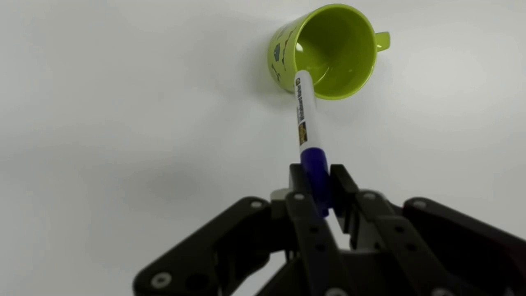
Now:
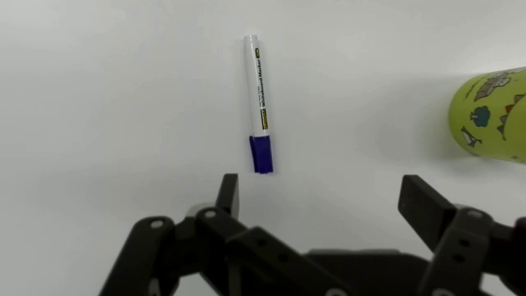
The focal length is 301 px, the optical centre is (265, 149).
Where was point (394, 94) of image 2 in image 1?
[218, 29]
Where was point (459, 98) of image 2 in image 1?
[272, 38]
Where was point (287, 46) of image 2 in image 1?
out of view
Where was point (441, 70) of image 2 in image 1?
[260, 13]
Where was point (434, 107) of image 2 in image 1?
[254, 45]
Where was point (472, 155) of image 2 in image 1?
[286, 91]
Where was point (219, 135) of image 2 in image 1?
[41, 49]
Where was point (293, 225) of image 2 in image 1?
[124, 145]
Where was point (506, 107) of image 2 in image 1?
[285, 42]
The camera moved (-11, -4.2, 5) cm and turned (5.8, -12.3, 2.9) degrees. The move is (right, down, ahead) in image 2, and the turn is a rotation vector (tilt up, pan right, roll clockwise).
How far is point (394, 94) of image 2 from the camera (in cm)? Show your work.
In image 1: (218, 29)
Lens distortion: small
With the camera's turn undone = (218, 29) rotated by (-5.8, 12.3, -2.9) degrees = (279, 65)
Parallax in x = 279 - 394 = -115 px
Pixels from centre = 279 - 265 = 14 px
Depth = (focal length * move right - pixels from centre * move ahead) / parallax = (301 * (-11) - 14 * 5) / (-115) = (-3311 - 70) / (-115) = -3381 / (-115) = 29.4 cm
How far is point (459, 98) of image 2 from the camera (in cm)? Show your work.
In image 1: (272, 38)
Lens distortion: small
With the camera's turn undone = (272, 38) rotated by (-5.8, 12.3, -2.9) degrees = (332, 67)
Parallax in x = 332 - 459 = -127 px
Pixels from centre = 332 - 265 = 67 px
Depth = (focal length * move right - pixels from centre * move ahead) / parallax = (301 * (-11) - 67 * 5) / (-127) = (-3311 - 335) / (-127) = -3646 / (-127) = 28.7 cm
